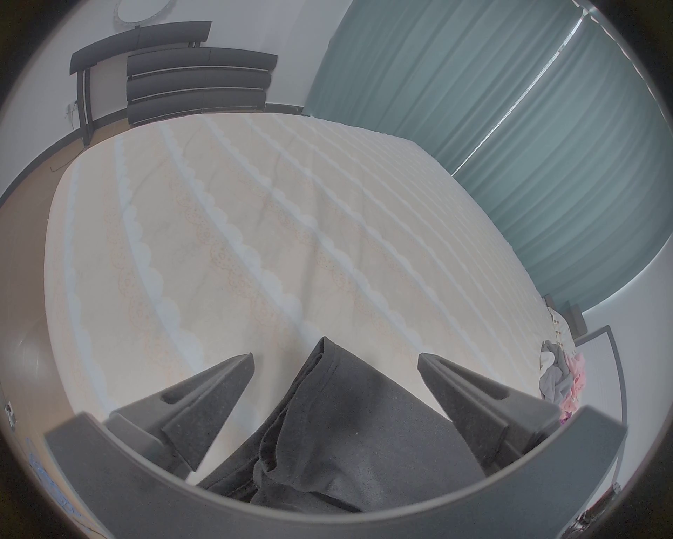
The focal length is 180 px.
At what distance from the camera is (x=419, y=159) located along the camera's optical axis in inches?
26.92

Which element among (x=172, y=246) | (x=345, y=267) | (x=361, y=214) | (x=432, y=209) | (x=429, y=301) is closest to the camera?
(x=172, y=246)

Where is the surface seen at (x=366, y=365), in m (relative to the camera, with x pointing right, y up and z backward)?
(0.025, -0.077, -0.136)

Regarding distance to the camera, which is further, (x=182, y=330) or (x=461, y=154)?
(x=461, y=154)

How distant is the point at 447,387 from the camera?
62 millimetres

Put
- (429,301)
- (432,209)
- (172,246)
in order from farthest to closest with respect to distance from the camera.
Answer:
1. (432,209)
2. (429,301)
3. (172,246)

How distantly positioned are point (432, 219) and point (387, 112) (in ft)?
4.937

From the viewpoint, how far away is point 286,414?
0.097 meters

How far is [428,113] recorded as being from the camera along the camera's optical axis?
1.015 metres

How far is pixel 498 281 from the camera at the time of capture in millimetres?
397

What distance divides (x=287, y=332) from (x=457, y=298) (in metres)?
0.264

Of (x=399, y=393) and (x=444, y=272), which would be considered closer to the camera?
(x=399, y=393)

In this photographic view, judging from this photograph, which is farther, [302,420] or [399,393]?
[399,393]

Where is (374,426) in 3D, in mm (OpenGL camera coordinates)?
(30, -122, -113)

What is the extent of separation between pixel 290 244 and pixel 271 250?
20mm

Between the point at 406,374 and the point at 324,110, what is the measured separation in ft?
7.563

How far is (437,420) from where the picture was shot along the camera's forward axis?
0.434 ft

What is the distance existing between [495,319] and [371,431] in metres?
0.349

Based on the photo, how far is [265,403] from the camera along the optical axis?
10.2 centimetres

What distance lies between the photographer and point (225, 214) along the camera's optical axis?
0.161 meters

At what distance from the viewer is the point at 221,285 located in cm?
12.8

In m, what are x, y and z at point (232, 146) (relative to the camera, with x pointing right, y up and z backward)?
(-0.157, 0.187, -0.220)

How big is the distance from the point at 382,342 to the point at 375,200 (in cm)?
23.0
